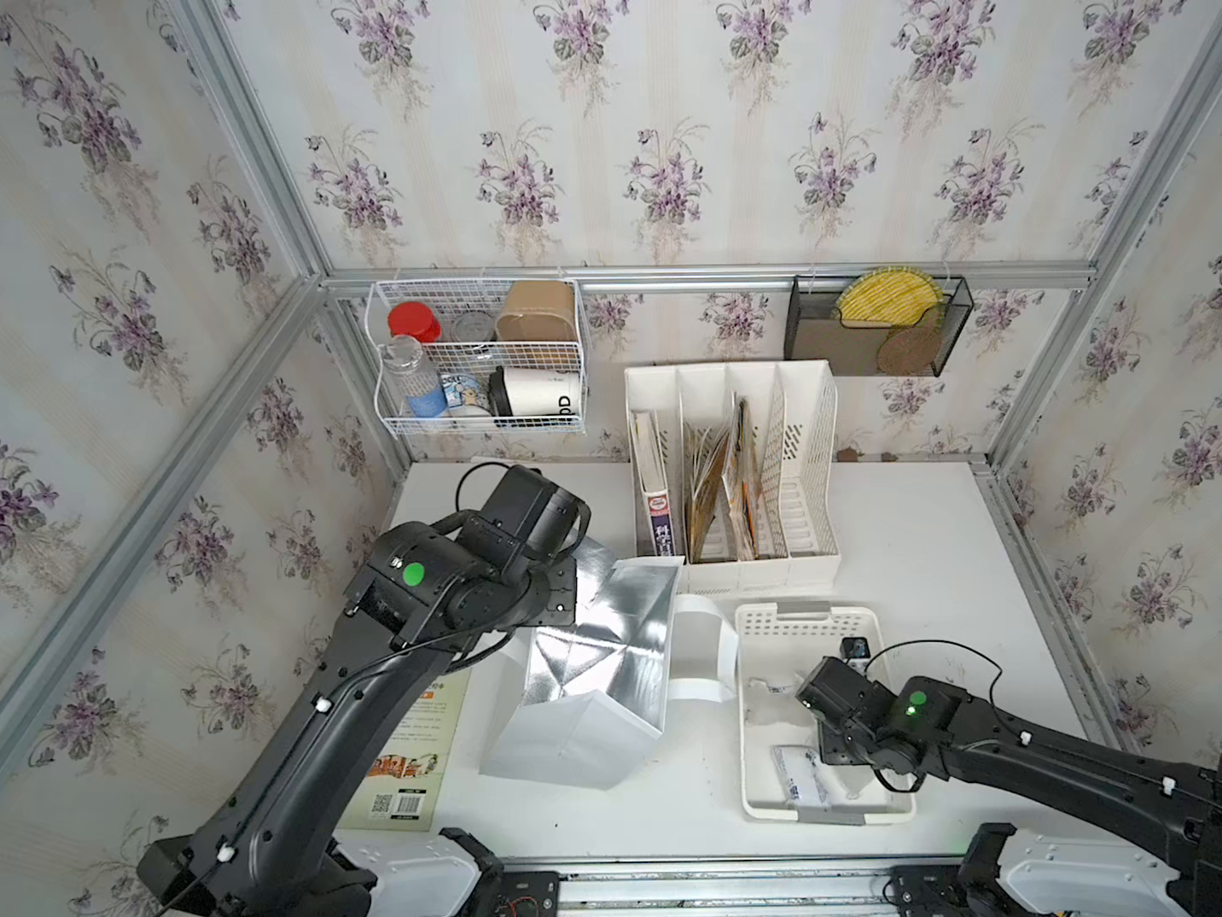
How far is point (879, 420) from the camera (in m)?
1.211
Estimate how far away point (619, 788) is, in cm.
82.9
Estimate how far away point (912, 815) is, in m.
0.739
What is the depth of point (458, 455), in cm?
125.5
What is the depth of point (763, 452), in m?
1.127
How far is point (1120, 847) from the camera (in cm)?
54.5
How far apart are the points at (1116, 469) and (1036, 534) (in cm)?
22.1
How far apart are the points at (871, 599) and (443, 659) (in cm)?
79.6
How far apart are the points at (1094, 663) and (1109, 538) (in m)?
0.204
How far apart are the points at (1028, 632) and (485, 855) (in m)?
0.853
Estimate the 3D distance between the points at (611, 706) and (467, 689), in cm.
37.4
